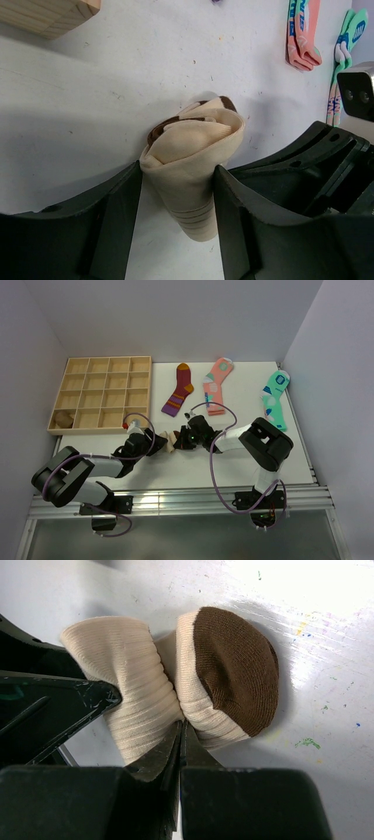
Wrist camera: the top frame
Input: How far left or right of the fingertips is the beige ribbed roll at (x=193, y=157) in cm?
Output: right 1
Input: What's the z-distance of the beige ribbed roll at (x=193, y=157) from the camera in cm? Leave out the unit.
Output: 13
